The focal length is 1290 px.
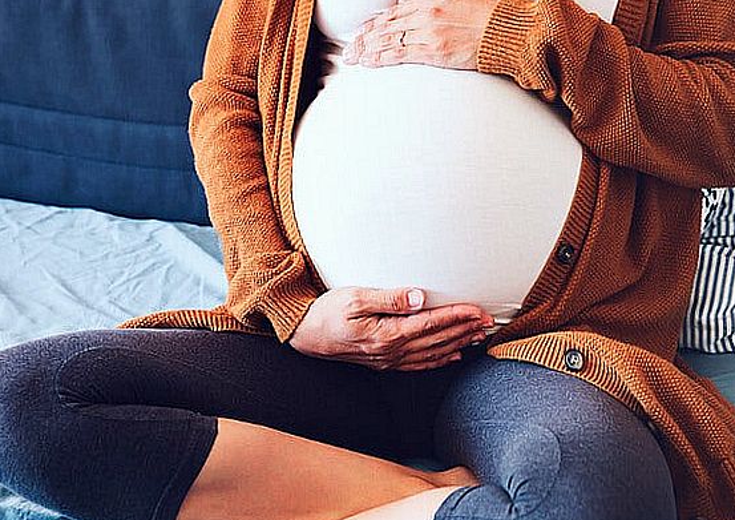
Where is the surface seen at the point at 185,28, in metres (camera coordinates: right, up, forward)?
(-0.25, 0.32, 1.76)

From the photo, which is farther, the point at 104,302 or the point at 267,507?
the point at 104,302

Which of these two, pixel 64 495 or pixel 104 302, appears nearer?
pixel 64 495

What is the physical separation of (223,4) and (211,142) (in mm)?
162

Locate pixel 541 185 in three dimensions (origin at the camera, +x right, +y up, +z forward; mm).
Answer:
(150, 64, 1122)

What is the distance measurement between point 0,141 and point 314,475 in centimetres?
101

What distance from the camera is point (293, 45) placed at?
124cm

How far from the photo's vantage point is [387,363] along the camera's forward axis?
3.73 ft

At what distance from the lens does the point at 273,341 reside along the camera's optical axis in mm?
1188

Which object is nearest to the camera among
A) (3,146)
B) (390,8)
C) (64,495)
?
(64,495)

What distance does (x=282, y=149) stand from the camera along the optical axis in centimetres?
122

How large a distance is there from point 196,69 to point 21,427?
0.86 metres

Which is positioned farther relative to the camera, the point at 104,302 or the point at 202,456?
the point at 104,302

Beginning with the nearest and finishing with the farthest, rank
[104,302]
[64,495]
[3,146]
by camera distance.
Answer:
[64,495] → [104,302] → [3,146]

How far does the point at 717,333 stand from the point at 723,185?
25 cm

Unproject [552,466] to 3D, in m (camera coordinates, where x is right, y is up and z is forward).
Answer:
(0.13, -0.15, 0.94)

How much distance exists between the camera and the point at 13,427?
1006mm

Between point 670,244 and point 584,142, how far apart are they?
154 mm

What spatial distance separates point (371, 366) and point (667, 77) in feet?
1.20

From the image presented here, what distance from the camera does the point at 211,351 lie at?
1149 millimetres

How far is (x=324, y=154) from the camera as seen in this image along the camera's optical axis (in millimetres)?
1168

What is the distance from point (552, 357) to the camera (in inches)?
42.8

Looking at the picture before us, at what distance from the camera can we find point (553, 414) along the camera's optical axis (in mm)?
1004
